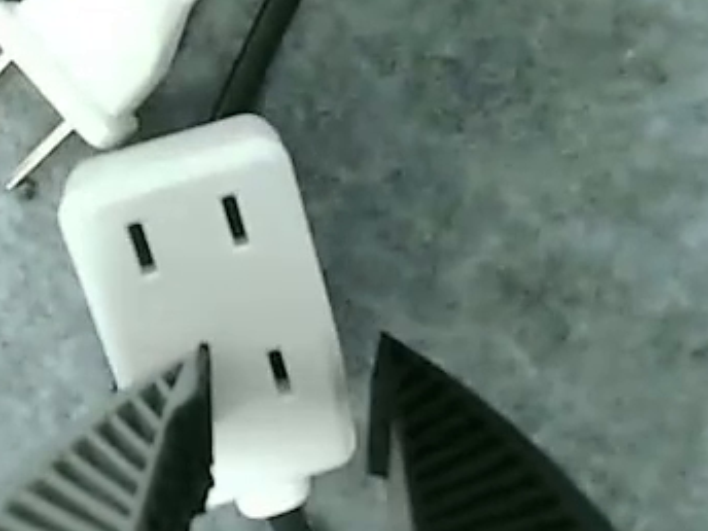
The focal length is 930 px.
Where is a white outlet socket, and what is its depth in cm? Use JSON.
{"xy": [198, 270], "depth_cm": 11.5}
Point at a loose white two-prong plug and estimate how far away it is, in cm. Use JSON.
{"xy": [95, 58], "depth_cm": 11.9}
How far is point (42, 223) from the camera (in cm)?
13.5
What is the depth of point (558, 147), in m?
0.135
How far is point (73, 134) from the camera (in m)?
0.133
